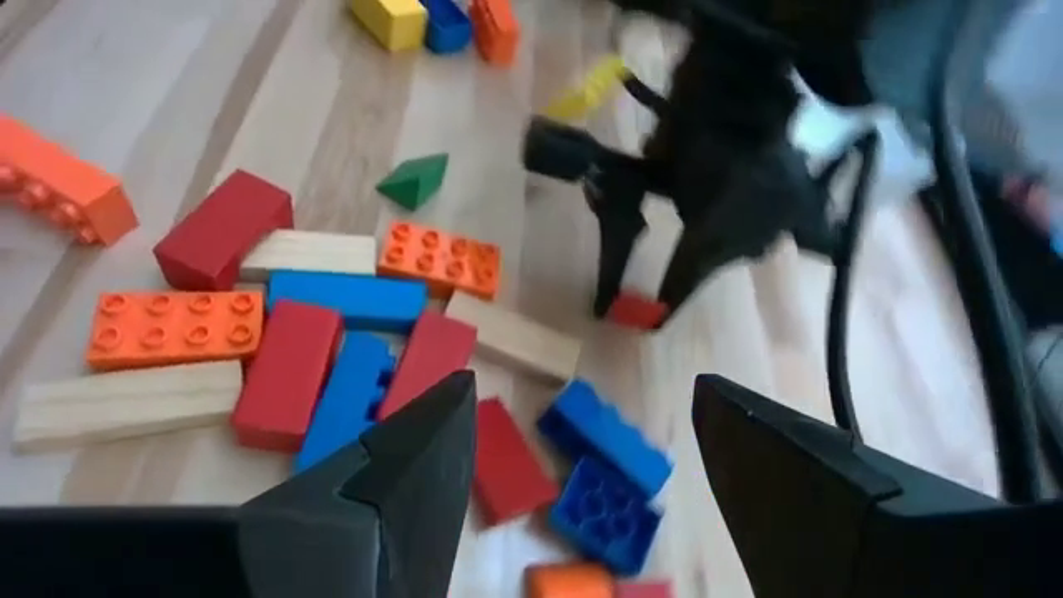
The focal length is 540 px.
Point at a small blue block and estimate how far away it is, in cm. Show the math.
Position in the image: (377, 304)
Endpoints: (268, 293), (425, 308)
Span in pixels = sqrt((425 - 268)**2 + (308 - 293)**2) = 158 px
Physical span ~ 7.4 cm
Distance from the camera = focal length * physical span / span in pixels = 540 * 7.4 / 158 = 25.3 cm
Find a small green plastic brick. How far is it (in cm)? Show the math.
Position in the image: (411, 183)
Endpoints: (395, 200), (442, 153)
Span in pixels = sqrt((442 - 395)**2 + (200 - 153)**2) = 66 px
Physical span ~ 4.0 cm
Distance from the camera = focal length * physical span / span in pixels = 540 * 4.0 / 66 = 32.7 cm
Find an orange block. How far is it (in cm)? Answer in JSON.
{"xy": [156, 329], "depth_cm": 22.6}
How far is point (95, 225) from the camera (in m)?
0.24
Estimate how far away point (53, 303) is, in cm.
23.8
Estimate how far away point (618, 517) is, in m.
0.25
